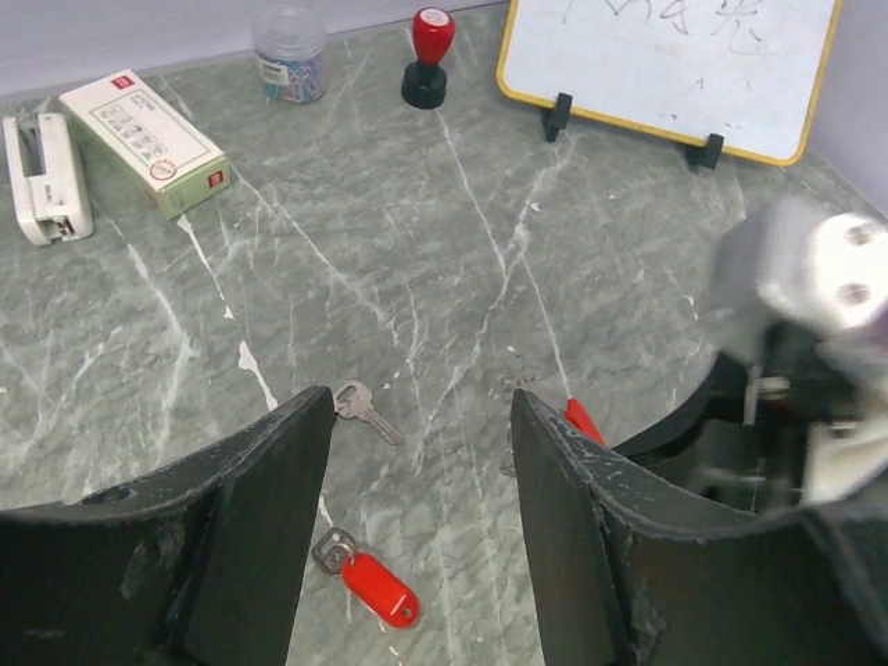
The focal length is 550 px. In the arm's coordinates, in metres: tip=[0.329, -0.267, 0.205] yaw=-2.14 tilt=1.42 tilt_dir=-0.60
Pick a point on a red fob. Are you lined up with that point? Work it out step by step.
Red fob: pixel (368, 579)
Spot straight below the gripper: (390, 542)
Gap right in the image ≈ -0.013 m
Gap up in the image ≈ -0.021 m
Image right, in the arm's axes = (cos(yaw), sin(yaw)) = (cos(-2.14), sin(-2.14)) = (-0.539, -0.842)
Image up, in the arm's axes = (-sin(yaw), cos(yaw)) = (0.842, -0.539)
Move = gap right × image right + gap up × image up = -0.013 × (-0.539, -0.842) + (-0.021) × (0.842, -0.539) = (-0.011, 0.022) m
Target = tip + move = (0.329, -0.267) + (-0.011, 0.022) = (0.318, -0.245) m
Distance to move = √((-0.011)² + 0.022²) = 0.025 m
Lined up (within 0.02 m)? 0.025 ≥ 0.02, so no
